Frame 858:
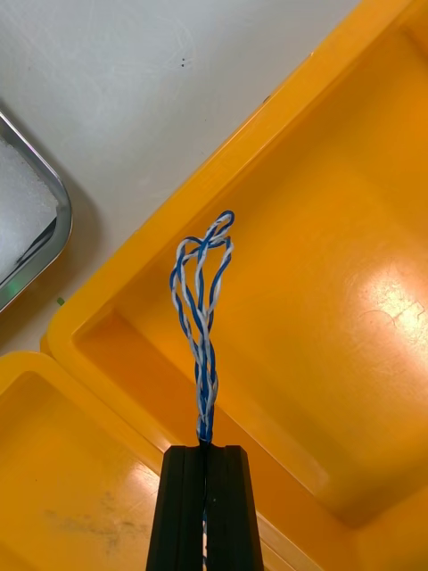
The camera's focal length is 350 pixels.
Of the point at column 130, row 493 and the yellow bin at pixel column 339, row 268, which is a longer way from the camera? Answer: The point at column 130, row 493 is further away.
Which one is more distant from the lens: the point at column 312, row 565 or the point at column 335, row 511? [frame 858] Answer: The point at column 335, row 511 is more distant.
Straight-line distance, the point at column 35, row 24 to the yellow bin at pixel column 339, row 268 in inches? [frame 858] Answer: Best guess: 10.2 inches.
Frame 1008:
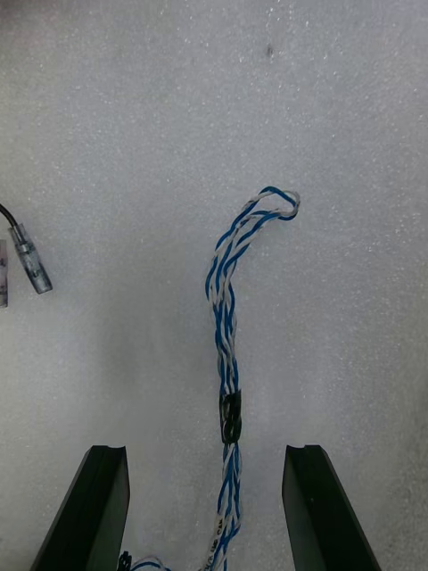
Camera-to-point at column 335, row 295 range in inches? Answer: The point at column 335, row 295 sits about 4.2 inches away.
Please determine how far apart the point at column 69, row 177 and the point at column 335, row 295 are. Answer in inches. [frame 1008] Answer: It comes to 3.5 inches.
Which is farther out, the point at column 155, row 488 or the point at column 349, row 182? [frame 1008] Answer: It's the point at column 155, row 488.
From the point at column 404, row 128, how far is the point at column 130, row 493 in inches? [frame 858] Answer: The distance is about 14.4 inches.
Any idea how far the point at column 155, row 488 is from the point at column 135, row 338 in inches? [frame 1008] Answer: 2.3 inches
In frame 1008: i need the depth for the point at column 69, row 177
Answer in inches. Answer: Somewhere near 4.2 inches.
